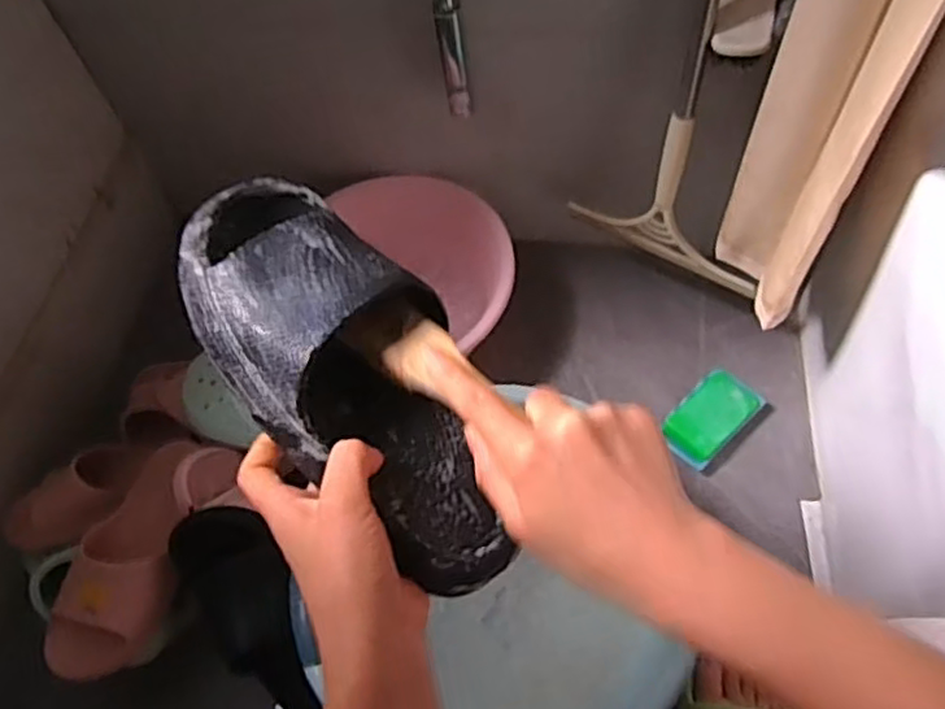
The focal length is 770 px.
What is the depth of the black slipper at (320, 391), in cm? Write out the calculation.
Opposite edges: (202, 203), (515, 556)
True size across the line of sight ≈ 25.9 cm
Size in the image = sqrt((515 - 202)^2 + (556 - 203)^2) = 472 px
Depth = focal length * true size / size in the image = 770 * 25.9 / 472 = 42.3 cm
